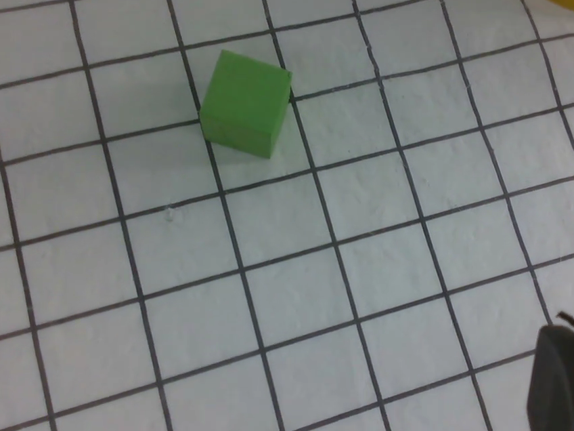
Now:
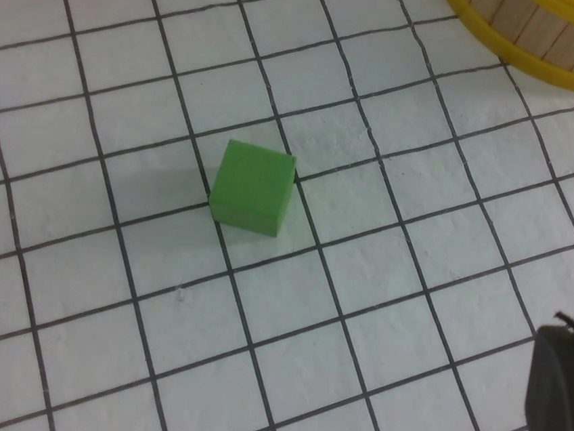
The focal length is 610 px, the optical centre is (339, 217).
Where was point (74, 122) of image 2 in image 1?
[57, 28]
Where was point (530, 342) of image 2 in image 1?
[525, 273]
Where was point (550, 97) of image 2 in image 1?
[560, 20]
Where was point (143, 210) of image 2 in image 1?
[130, 125]
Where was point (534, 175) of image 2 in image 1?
[539, 102]
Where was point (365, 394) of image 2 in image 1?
[356, 320]
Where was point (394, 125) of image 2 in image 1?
[396, 43]
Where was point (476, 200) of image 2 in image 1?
[477, 126]
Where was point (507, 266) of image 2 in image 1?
[506, 196]
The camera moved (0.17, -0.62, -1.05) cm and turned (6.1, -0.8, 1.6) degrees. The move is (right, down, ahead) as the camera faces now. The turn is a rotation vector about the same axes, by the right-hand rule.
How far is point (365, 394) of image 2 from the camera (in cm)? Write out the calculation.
Same point in image 1: (356, 320)
Lens distortion: small
Corrected for the turn = (356, 320) rotated by (-6.1, 0.8, -1.6) degrees = (369, 388)
Parallax in y = 388 - 394 = -6 px, too small to triangulate
Estimated depth ~ 30.6 cm
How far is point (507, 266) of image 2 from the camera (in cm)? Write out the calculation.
Same point in image 1: (506, 196)
Lens distortion: small
Corrected for the turn = (506, 196) rotated by (-6.1, 0.8, -1.6) degrees = (516, 256)
Parallax in y = 256 - 266 = -10 px
Pixels from centre = 256 - 217 = 39 px
Depth = (focal length * move down - pixels from centre * move ahead) / parallax = (610 * (-0.62) - 39 * (-1.05)) / (-10) = (-378.2 - (-40.95)) / (-10) = -337.25 / (-10) = 33.7 cm
